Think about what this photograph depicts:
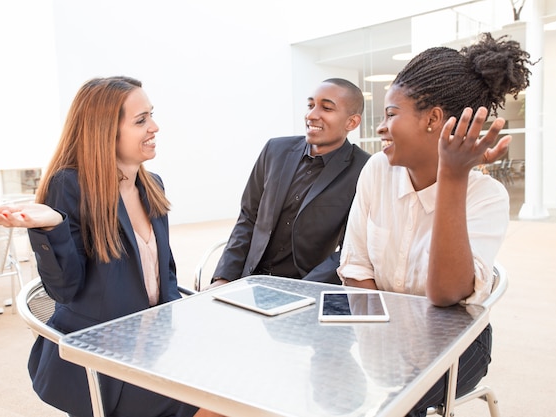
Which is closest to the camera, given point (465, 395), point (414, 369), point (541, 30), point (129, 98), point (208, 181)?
point (414, 369)

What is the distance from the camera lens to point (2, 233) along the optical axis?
4.05 meters

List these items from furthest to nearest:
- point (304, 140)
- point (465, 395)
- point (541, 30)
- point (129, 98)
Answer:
1. point (541, 30)
2. point (304, 140)
3. point (129, 98)
4. point (465, 395)

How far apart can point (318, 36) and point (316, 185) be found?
9.26 m

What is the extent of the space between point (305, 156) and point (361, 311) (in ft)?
4.57

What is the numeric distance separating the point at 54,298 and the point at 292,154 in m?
1.32

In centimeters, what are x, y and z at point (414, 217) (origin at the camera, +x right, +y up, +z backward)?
(41, -3, -154)

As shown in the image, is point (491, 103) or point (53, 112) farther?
point (53, 112)

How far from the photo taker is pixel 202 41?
31.6ft

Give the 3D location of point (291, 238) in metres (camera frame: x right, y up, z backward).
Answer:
(0.06, -0.14, -2.30)

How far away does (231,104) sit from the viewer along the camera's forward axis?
397 inches

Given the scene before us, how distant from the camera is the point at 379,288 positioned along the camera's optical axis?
1631 millimetres

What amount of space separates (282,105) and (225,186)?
230 cm

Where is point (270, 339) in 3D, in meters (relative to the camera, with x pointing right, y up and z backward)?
(-0.01, -0.26, -1.01)

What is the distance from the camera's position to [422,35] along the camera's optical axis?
9425 millimetres

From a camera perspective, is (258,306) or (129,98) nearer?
(258,306)

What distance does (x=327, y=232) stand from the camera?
2.24 metres

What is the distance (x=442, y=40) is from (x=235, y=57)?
391 cm

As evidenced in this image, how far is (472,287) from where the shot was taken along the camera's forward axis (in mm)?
1250

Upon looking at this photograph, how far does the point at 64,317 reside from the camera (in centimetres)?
152

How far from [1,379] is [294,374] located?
2620mm

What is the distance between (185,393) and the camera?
2.69 feet

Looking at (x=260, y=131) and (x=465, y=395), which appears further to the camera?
(x=260, y=131)
